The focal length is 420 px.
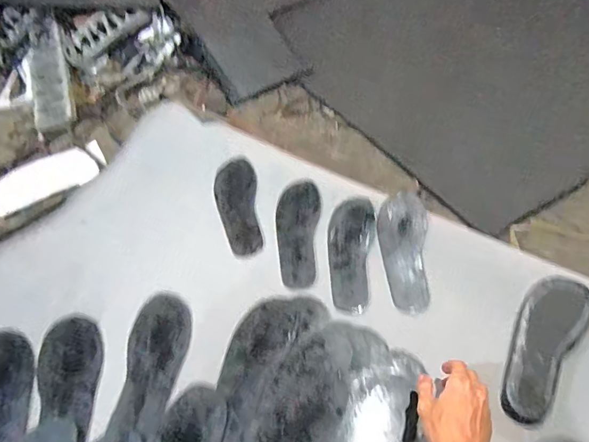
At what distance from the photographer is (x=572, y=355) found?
614 millimetres

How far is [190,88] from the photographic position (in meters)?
1.16

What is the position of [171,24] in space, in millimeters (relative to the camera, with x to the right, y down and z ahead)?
(-362, -581, 1274)

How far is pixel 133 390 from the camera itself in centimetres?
67.0

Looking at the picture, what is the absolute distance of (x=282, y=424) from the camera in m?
0.60

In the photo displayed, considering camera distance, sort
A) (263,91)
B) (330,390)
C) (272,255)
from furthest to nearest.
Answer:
(263,91), (272,255), (330,390)

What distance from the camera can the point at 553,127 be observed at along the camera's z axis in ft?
2.77

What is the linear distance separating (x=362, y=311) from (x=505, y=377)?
238 millimetres

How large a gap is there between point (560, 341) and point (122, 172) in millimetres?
879

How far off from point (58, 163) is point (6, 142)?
7.59 inches

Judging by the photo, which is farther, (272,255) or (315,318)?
(272,255)

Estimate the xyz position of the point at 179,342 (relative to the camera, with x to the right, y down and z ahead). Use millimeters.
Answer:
(-188, 201, 711)

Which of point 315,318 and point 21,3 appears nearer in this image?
point 315,318

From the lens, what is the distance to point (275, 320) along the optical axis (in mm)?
707

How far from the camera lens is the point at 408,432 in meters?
0.58

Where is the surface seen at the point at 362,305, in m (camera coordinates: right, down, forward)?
(0.118, 0.146, 0.725)

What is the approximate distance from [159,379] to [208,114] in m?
0.64

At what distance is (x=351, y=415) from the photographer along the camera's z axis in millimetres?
601

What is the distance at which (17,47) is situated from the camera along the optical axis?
1299mm

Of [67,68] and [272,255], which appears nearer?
[272,255]

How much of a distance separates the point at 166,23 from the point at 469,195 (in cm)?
100.4

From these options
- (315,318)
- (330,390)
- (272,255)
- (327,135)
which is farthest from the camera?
(327,135)

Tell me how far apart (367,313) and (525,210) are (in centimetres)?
38.3
